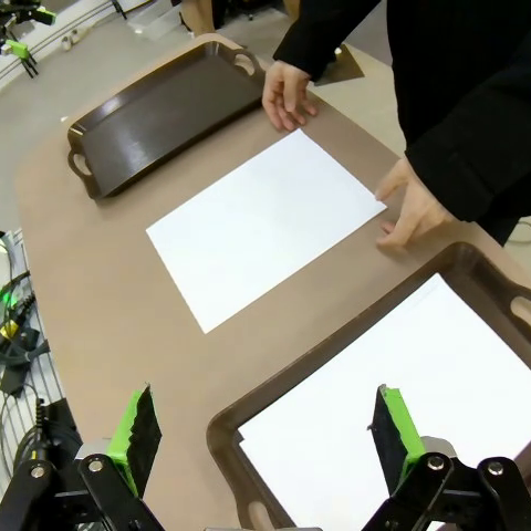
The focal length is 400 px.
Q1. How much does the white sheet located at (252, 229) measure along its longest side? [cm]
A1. 29.4 centimeters

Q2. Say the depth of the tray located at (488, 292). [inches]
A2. 17.0 inches

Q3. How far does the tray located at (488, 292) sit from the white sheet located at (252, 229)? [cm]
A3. 32.4 centimeters

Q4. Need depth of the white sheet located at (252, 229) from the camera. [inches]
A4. 21.9 inches

